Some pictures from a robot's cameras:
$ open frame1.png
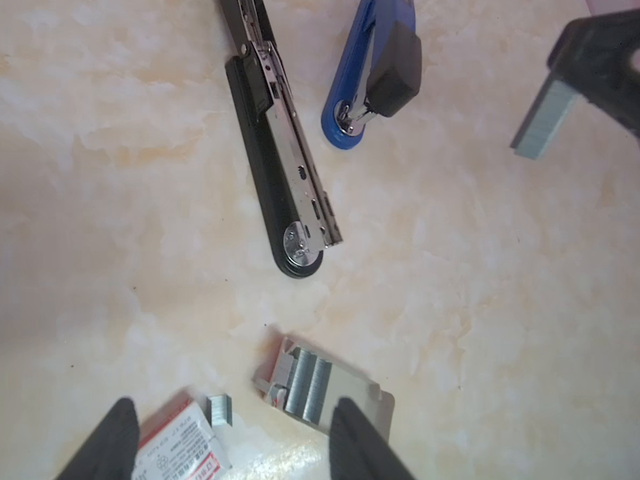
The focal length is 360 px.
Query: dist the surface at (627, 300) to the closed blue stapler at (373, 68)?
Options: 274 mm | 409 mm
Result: 409 mm
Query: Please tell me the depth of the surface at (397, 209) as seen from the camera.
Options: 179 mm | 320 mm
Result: 320 mm
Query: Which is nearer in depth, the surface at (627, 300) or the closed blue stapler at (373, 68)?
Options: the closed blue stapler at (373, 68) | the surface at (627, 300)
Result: the closed blue stapler at (373, 68)
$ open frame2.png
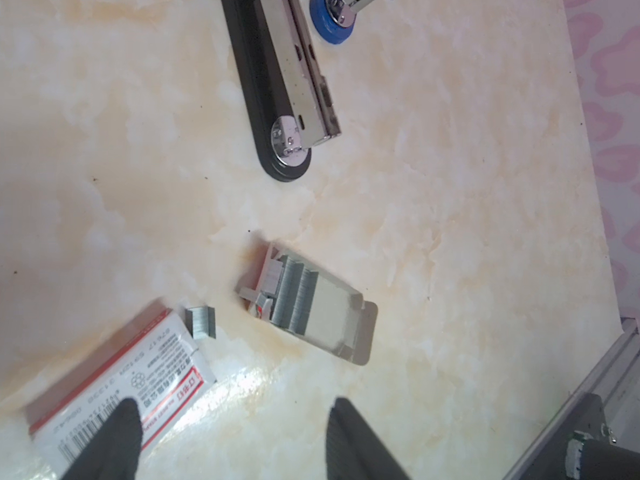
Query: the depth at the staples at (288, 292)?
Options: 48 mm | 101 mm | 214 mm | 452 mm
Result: 214 mm
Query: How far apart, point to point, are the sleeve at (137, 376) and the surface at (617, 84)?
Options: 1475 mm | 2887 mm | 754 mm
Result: 754 mm
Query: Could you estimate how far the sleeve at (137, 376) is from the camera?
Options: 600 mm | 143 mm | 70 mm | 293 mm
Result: 143 mm
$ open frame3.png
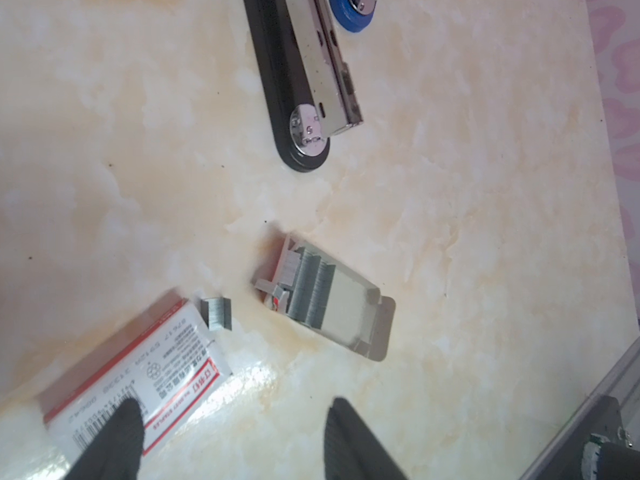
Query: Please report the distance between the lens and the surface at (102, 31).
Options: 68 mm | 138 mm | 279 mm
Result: 138 mm
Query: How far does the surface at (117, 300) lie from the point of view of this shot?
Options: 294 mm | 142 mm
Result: 142 mm
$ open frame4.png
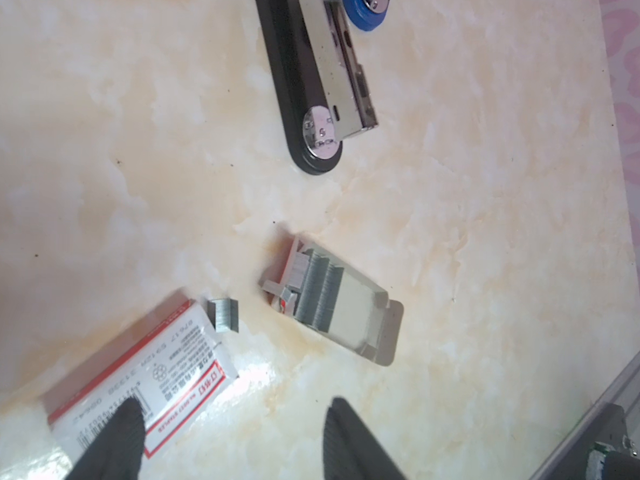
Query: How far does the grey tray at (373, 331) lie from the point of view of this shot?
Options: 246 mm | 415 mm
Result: 246 mm
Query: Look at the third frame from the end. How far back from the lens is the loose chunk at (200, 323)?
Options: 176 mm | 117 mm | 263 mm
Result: 176 mm
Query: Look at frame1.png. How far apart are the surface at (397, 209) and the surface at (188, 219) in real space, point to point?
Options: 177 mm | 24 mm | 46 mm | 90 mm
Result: 177 mm
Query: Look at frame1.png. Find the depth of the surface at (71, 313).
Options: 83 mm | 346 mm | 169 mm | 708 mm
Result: 169 mm
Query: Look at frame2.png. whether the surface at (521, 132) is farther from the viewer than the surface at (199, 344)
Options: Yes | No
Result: Yes
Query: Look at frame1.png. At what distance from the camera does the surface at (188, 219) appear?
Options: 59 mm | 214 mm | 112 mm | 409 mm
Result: 214 mm
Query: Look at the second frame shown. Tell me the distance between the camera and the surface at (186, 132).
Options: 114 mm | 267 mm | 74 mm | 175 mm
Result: 175 mm
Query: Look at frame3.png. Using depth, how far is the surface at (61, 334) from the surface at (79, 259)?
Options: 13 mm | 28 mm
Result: 28 mm
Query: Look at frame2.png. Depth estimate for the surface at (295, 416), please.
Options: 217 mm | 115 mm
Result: 217 mm
